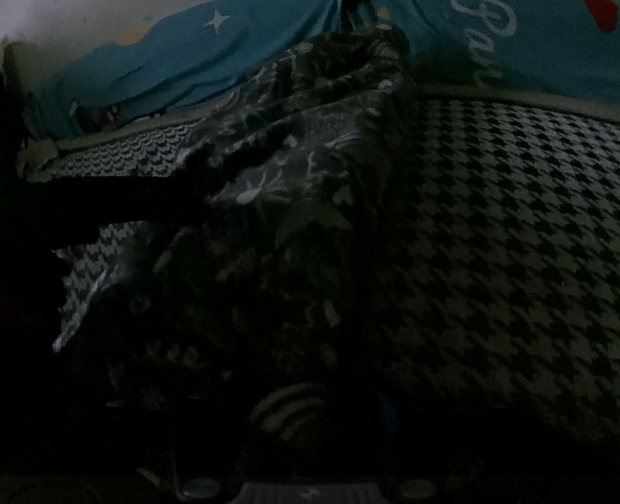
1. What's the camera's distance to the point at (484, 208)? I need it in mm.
241
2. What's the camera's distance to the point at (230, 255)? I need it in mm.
180
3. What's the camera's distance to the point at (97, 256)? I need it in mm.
301
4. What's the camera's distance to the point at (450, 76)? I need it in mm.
397
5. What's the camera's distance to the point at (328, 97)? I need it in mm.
317
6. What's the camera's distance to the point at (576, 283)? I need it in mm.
178
